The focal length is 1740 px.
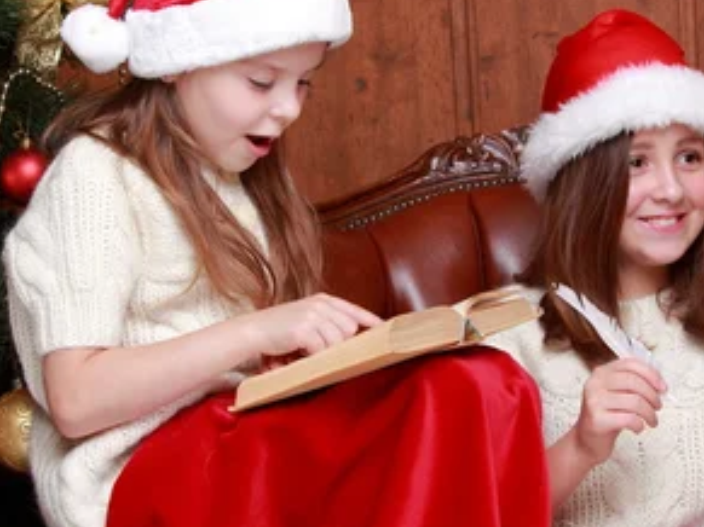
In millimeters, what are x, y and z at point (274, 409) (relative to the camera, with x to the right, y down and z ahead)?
(-75, 143, 1708)

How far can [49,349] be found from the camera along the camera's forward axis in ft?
5.82

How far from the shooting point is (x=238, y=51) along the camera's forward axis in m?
1.81

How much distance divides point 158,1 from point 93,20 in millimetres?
77

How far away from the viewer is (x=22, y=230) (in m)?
1.85

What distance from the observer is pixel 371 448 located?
1.64m

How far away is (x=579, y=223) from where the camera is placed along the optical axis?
6.71 ft

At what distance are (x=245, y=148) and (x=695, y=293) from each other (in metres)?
0.58

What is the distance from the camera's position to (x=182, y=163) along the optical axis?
1889mm

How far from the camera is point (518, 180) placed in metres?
2.49

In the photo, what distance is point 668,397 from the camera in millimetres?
2032

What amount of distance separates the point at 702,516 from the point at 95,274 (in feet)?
2.50

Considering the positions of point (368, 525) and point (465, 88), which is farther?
point (465, 88)

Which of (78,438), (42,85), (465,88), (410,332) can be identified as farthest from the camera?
(465,88)

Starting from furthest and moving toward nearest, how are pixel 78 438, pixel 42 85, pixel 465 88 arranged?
pixel 465 88 > pixel 42 85 > pixel 78 438

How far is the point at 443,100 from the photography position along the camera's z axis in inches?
121

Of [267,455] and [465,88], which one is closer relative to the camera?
[267,455]

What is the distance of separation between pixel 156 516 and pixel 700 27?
1588 mm

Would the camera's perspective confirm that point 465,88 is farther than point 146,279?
Yes

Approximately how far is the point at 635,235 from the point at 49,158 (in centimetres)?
72

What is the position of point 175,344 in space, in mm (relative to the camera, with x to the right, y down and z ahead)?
(-176, 81, 1743)

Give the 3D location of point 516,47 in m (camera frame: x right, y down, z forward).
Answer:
(0.29, -0.38, 3.03)

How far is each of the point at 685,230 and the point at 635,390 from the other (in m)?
0.31
